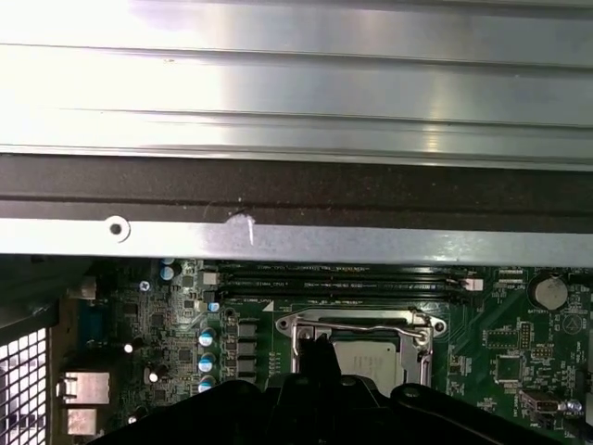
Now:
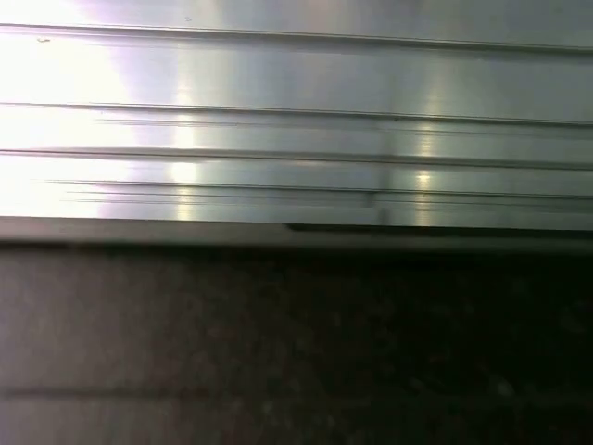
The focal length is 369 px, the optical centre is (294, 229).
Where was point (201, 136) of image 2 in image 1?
[300, 138]
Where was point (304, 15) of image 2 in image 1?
[381, 42]
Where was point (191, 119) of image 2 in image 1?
[292, 124]
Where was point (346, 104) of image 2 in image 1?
[414, 113]
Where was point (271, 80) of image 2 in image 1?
[355, 94]
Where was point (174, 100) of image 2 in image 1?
[279, 109]
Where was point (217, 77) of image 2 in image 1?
[312, 91]
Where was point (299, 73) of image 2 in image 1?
[377, 88]
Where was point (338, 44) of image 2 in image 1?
[408, 65]
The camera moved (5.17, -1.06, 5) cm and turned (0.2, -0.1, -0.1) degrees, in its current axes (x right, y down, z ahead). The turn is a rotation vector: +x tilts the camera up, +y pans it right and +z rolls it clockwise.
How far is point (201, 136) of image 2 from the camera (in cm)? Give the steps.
Same point in image 1: (300, 138)
Lens distortion: small
Without the rotation = (300, 138) rotated by (-0.2, 0.1, 0.1) degrees = (301, 139)
Shift in x = 301 − 201 = 100 px
Pixels from centre = 301 − 294 = 7 px
Depth = (focal length × move right − pixels from centre × move ahead) ÷ shift = (369 × 5.17 − 7 × 5) ÷ 100 = (1907.73 − 35) ÷ 100 = 1872.73 ÷ 100 = 18.7 cm
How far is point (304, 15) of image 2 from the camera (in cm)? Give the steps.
Same point in image 1: (381, 42)
Lens distortion: small
Without the rotation = (381, 42) rotated by (-0.2, 0.1, 0.1) degrees = (382, 44)
Shift in x = 382 − 304 = 78 px
Pixels from centre = 382 − 294 = 88 px
Depth = (focal length × move right − pixels from centre × move ahead) ÷ shift = (369 × 5.17 − 88 × 5) ÷ 78 = (1907.73 − 440) ÷ 78 = 1467.73 ÷ 78 = 18.8 cm
